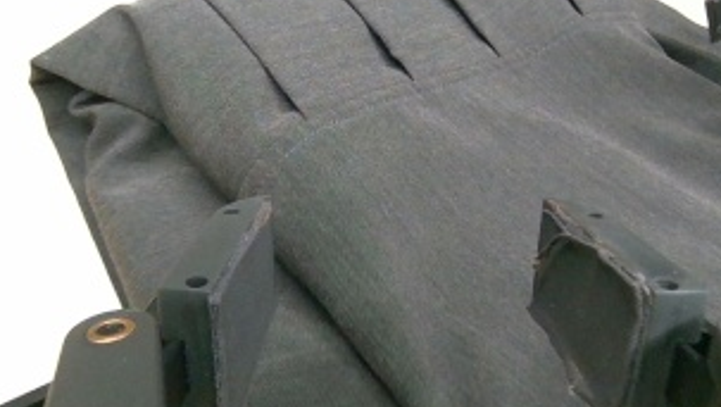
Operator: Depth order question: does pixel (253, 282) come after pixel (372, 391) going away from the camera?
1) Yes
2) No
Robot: 2) No
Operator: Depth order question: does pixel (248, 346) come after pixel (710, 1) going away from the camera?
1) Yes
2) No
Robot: 2) No
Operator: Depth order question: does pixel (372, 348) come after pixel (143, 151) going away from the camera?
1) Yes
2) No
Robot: 2) No
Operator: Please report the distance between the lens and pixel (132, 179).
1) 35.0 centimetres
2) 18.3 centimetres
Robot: 2) 18.3 centimetres
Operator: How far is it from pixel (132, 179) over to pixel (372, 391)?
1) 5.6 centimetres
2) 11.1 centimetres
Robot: 2) 11.1 centimetres
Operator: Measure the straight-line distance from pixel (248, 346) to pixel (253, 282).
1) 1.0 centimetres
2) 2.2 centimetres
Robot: 1) 1.0 centimetres
